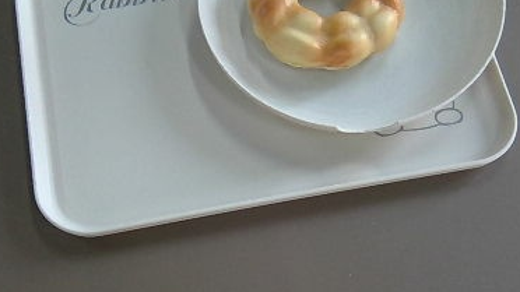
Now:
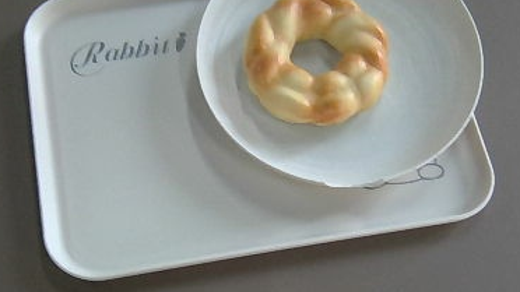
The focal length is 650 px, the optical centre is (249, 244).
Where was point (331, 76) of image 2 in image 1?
[343, 16]
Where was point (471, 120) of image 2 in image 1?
[492, 61]
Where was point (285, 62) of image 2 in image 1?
[293, 3]
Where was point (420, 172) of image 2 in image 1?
[437, 117]
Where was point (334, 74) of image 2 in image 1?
[346, 15]
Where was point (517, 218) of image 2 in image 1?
out of view
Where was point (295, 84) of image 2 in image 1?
[304, 26]
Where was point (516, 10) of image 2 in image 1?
out of view
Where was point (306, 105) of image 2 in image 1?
[316, 47]
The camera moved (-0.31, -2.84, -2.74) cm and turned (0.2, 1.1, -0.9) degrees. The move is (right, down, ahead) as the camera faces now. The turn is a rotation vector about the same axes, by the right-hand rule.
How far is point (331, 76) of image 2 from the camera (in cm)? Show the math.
Match in image 1: (343, 16)
Lens distortion: small
With the camera's turn undone = (343, 16) rotated by (-0.2, -1.1, 0.9) degrees = (334, 21)
Parallax in y = 21 − 76 = -55 px
Pixels from centre = 21 − 244 = -223 px
Depth = (focal length × move down − pixels from centre × move ahead) / parallax = (650 × (-2.84) − (-223) × (-2.74)) / (-55) = (-1846 − 611.02) / (-55) = -2457.02 / (-55) = 44.7 cm
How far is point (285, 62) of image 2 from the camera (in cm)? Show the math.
Match in image 1: (293, 3)
Lens distortion: small
With the camera's turn undone = (293, 3) rotated by (-0.2, -1.1, 0.9) degrees = (284, 6)
Parallax in y = 6 − 62 = -56 px
Pixels from centre = 6 − 244 = -238 px
Depth = (focal length × move down − pixels from centre × move ahead) / parallax = (650 × (-2.84) − (-238) × (-2.74)) / (-56) = (-1846 − 652.12) / (-56) = -2498.12 / (-56) = 44.6 cm
